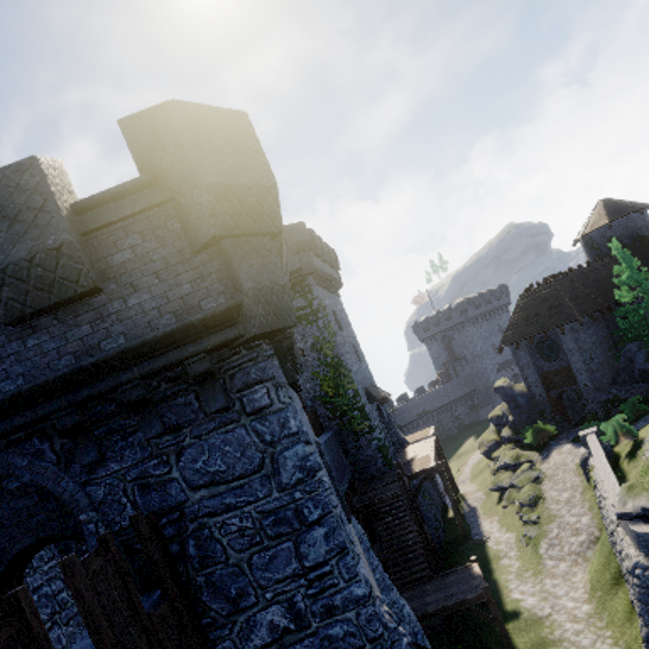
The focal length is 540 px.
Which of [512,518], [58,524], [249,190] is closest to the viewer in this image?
[249,190]

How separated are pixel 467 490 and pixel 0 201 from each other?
139 ft

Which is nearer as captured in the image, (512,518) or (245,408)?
(245,408)

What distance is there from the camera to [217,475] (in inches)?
309

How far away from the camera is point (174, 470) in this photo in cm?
784

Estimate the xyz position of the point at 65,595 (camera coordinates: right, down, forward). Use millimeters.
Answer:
(-7141, 7470, 13998)

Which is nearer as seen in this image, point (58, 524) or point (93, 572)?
point (93, 572)

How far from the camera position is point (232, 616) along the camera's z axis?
24.7 feet

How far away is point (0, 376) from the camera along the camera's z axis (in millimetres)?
7508

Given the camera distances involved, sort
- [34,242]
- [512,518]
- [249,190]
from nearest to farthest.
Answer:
[34,242] < [249,190] < [512,518]

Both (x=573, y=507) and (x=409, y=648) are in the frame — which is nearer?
(x=409, y=648)

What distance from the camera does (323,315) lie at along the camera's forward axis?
117 ft

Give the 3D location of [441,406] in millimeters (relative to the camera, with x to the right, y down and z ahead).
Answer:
(16689, 11928, 75559)

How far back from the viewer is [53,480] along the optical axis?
7.70 m

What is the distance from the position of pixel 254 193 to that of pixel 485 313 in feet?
252

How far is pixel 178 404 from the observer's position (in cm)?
799

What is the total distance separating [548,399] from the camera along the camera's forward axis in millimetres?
39363

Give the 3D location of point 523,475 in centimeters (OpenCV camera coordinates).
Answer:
(1318, 1011, 3451)

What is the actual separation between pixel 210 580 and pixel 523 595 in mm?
21207

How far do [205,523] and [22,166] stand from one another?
17.7 feet

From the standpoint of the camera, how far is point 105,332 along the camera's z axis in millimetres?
7644

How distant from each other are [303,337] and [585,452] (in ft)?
60.5

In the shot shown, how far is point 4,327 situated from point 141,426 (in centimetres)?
226
